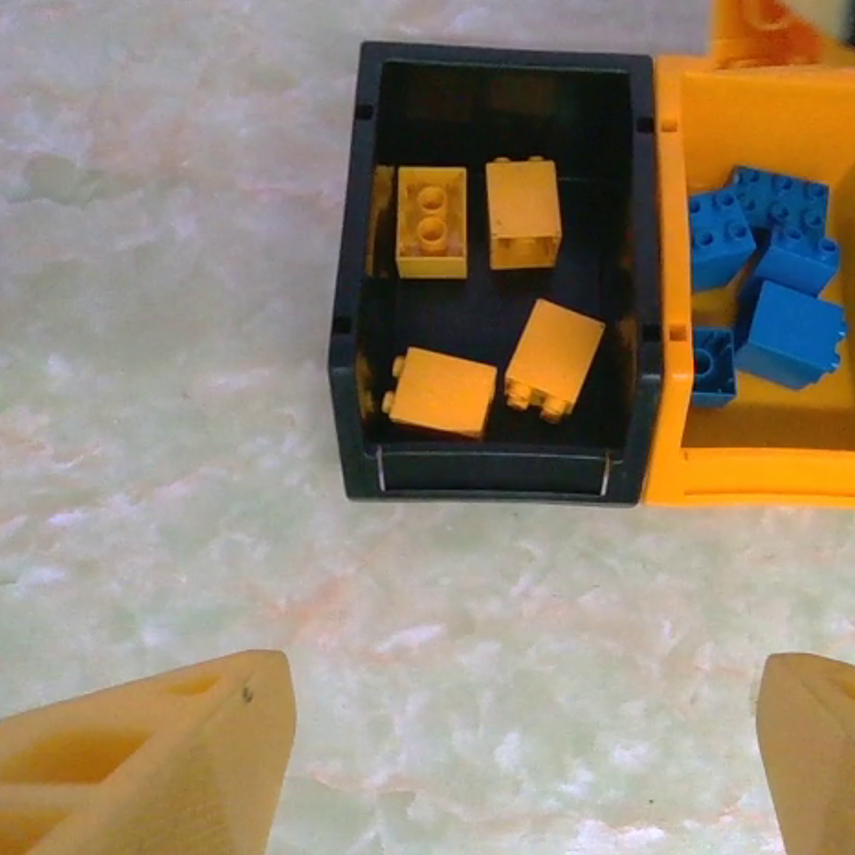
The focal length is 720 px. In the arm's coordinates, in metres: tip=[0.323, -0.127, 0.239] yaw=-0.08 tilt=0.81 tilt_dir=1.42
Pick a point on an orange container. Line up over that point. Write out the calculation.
Orange container: pixel (780, 98)
Where the gripper would land: (490, 639)
Gap right in the image ≈ 0.116 m
Gap up in the image ≈ 0.221 m
Image right, in the arm's axes = (cos(yaw), sin(yaw)) = (cos(-0.08), sin(-0.08)) = (0.997, -0.080)
Image up, in the arm's axes = (-sin(yaw), cos(yaw)) = (0.080, 0.997)
Move = gap right × image right + gap up × image up = 0.116 × (0.997, -0.080) + 0.221 × (0.080, 0.997) = (0.133, 0.211) m
New position = tip + move = (0.323, -0.127) + (0.133, 0.211) = (0.456, 0.084) m
Length of the move = √(0.133² + 0.211²) = 0.249 m
Lined up before moving (within 0.02 m)? 0.249 ≥ 0.02, so no
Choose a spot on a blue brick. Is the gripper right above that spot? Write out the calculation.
Blue brick: pixel (788, 334)
Where the gripper would land: (490, 639)
Gap right in the image ≈ 0.126 m
Gap up in the image ≈ 0.128 m
Image right, in the arm's axes = (cos(yaw), sin(yaw)) = (cos(-0.08), sin(-0.08)) = (0.997, -0.080)
Image up, in the arm's axes = (-sin(yaw), cos(yaw)) = (0.080, 0.997)
Move = gap right × image right + gap up × image up = 0.126 × (0.997, -0.080) + 0.128 × (0.080, 0.997) = (0.136, 0.118) m
New position = tip + move = (0.323, -0.127) + (0.136, 0.118) = (0.459, -0.009) m
Length of the move = √(0.136² + 0.118²) = 0.180 m
Lined up (within 0.02 m)? 0.180 ≥ 0.02, so no
